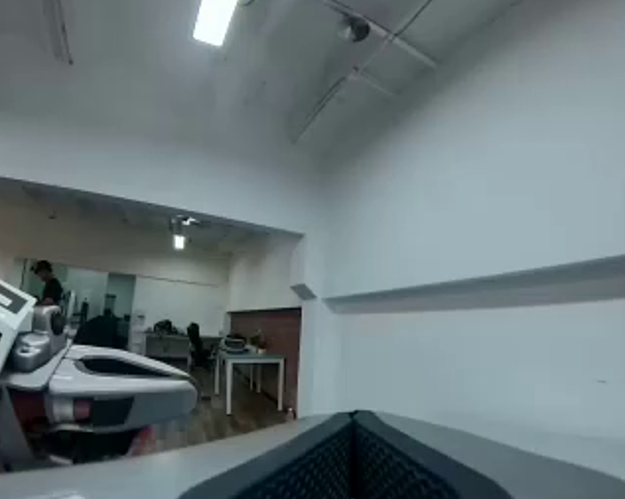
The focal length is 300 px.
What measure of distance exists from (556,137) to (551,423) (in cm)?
134.4

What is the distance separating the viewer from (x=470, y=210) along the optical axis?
58.41 inches

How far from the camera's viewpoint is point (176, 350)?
5677mm

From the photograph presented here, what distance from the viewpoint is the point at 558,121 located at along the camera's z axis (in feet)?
3.417

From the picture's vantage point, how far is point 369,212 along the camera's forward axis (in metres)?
2.438

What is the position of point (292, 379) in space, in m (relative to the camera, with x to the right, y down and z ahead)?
(-0.304, 1.775, 3.849)

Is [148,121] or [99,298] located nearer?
[148,121]

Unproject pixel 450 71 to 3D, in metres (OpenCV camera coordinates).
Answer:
(0.928, -1.275, 1.774)

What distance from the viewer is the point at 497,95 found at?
1389 millimetres

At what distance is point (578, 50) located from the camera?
0.938m

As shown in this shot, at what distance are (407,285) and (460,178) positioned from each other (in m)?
0.762

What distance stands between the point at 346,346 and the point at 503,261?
72.17 inches

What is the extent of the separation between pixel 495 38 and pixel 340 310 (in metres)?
2.636

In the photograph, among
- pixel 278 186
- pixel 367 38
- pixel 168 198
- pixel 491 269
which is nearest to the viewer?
pixel 491 269

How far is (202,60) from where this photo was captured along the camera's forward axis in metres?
2.423

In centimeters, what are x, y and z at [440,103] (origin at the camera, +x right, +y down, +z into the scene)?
(86.3, -103.8, 183.0)

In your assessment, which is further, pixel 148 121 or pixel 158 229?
pixel 158 229

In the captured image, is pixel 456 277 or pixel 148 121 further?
pixel 148 121

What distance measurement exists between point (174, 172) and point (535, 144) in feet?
9.379

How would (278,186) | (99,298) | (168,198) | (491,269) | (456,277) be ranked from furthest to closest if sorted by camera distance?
(99,298)
(278,186)
(168,198)
(456,277)
(491,269)

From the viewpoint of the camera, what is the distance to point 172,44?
223.6 centimetres

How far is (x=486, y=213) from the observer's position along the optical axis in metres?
1.382

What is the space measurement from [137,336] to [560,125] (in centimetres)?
668.9
